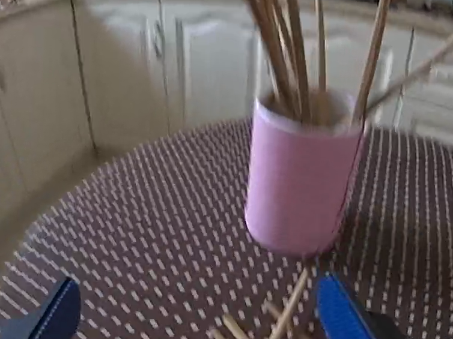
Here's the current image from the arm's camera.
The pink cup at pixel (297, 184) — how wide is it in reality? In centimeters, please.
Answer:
Around 7.5 cm
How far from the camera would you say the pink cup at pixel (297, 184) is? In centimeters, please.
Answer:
Around 24.2 cm
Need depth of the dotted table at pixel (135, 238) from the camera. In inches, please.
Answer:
Around 11.7 in
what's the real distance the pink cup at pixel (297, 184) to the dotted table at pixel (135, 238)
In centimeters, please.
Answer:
Around 13.8 cm
